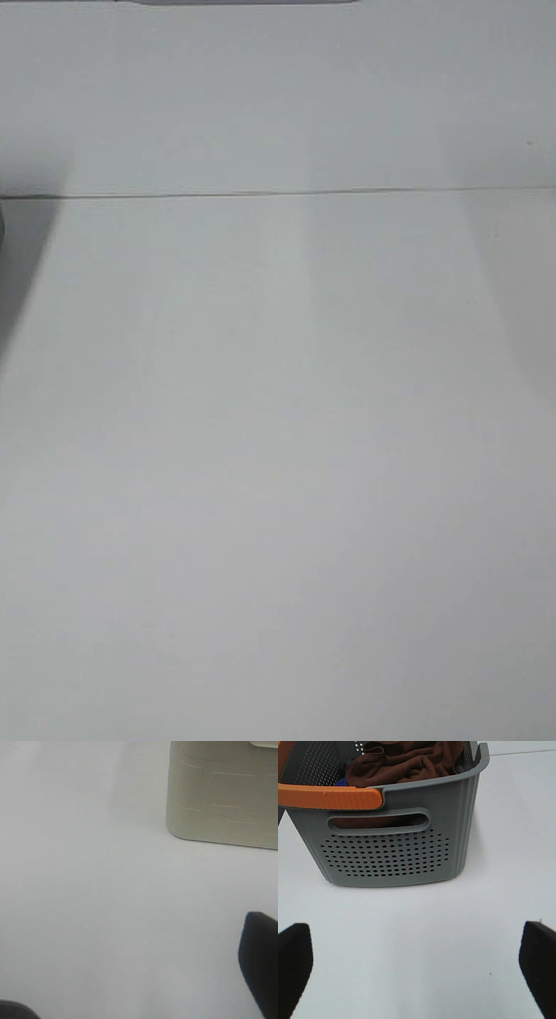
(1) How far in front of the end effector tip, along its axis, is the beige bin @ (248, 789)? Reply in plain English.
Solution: About 10.7 inches, forward only.
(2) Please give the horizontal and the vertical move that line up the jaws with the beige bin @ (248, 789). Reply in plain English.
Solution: The offset is 6.1 inches to the right and 0.1 inches up.
